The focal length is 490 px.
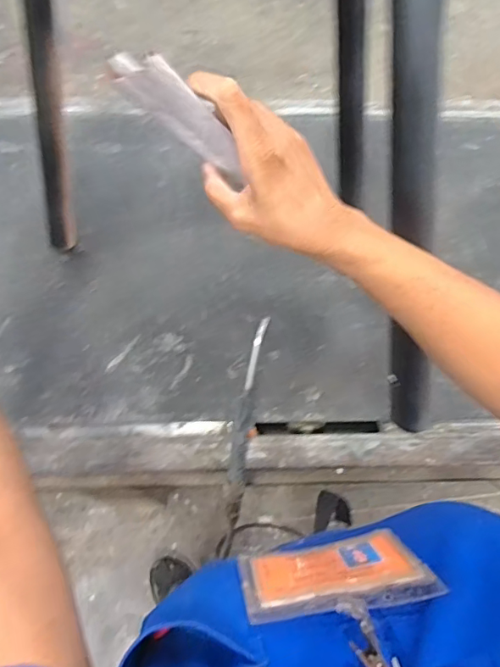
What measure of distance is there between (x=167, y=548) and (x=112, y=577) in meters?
0.180

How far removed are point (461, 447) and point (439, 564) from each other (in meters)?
0.473

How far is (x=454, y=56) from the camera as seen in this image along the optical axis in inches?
88.64

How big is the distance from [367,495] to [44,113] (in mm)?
1193

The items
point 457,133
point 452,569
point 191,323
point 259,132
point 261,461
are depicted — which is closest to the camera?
point 452,569

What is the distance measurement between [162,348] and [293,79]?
1.877 m

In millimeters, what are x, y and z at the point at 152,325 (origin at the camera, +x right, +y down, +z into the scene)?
(-153, -13, 774)

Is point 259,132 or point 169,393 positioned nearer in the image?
point 259,132

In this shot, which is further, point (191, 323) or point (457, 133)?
point (457, 133)

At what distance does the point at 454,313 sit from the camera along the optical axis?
0.331 m

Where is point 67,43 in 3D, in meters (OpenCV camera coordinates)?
(-0.747, -1.185, 2.001)

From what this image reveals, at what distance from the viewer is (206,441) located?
700 millimetres

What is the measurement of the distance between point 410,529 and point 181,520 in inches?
44.08

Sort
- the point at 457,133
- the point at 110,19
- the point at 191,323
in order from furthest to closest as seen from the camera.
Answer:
the point at 110,19
the point at 457,133
the point at 191,323

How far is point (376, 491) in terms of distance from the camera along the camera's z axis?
1.373 meters

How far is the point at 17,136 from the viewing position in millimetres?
883

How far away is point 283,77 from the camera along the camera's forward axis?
2.205 m

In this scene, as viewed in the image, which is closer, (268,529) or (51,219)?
(51,219)

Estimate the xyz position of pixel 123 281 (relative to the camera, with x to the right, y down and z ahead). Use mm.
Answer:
(-205, -84, 801)

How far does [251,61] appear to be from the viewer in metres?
2.181

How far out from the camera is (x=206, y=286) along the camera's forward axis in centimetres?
80.2

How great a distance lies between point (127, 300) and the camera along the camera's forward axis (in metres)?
0.786

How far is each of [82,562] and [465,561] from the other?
4.193ft
